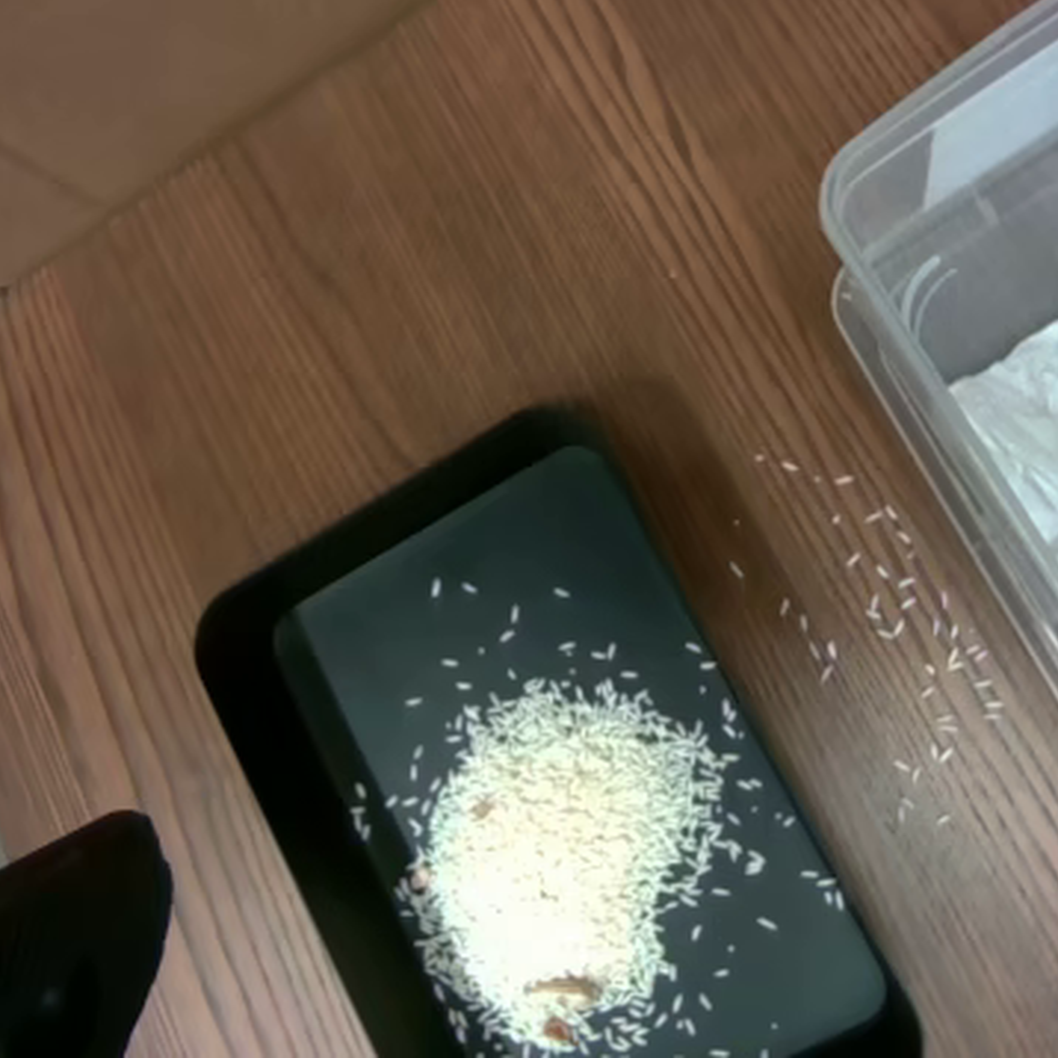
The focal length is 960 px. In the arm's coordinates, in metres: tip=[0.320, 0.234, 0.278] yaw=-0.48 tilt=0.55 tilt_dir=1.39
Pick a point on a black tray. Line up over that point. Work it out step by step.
Black tray: pixel (335, 630)
Spot straight below the gripper: (753, 667)
Offset right in the picture ≈ -0.177 m
Offset up in the picture ≈ 0.011 m
Picture right, in the arm's axes = (cos(yaw), sin(yaw)) = (cos(-0.48), sin(-0.48)) = (0.887, -0.462)
Picture up, in the arm's axes = (-sin(yaw), cos(yaw)) = (0.462, 0.887)
Move = offset right · picture right + offset up · picture up = -0.177 · (0.887, -0.462) + 0.011 · (0.462, 0.887) = (-0.152, 0.092) m
New position = tip + move = (0.320, 0.234) + (-0.152, 0.092) = (0.168, 0.326) m
Length of the move = √((-0.152)² + 0.092²) = 0.178 m
Lined up already (within 0.02 m)? 0.178 ≥ 0.02, so no
